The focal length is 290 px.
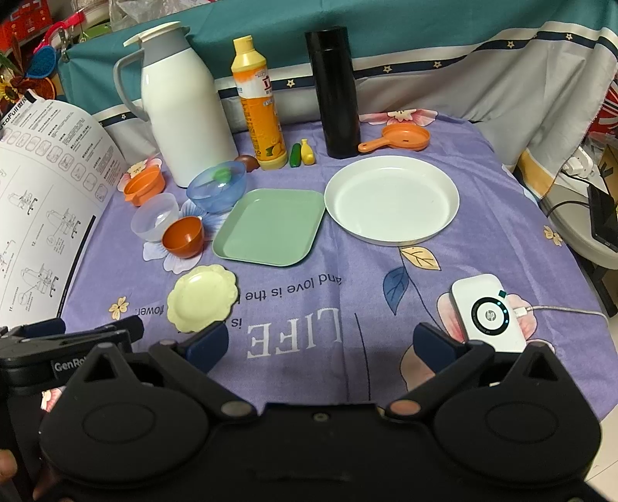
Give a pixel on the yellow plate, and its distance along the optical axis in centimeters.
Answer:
(203, 297), 33.3 centimeters

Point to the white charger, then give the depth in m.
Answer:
[489,315], 0.249 m

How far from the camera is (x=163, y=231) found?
0.416 meters

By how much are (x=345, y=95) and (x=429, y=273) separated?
30.8 cm

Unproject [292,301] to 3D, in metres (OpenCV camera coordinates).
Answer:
(-0.030, 0.052, 0.320)

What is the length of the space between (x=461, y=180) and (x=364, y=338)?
0.985 ft

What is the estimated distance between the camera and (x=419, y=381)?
0.239 m

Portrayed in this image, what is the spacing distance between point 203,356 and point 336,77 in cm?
43.3

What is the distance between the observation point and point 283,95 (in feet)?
1.661

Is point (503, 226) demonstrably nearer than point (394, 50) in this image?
Yes

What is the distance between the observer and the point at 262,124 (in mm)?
430

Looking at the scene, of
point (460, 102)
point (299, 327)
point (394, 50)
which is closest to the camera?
point (299, 327)

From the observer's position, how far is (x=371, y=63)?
0.422 metres

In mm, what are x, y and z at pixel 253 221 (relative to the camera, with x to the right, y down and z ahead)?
(-98, -50, 417)

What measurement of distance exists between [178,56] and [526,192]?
0.627 meters

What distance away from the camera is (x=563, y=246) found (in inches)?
11.80

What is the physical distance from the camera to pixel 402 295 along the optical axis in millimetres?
300

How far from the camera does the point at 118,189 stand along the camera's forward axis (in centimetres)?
54.9

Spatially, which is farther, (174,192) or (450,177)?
(174,192)
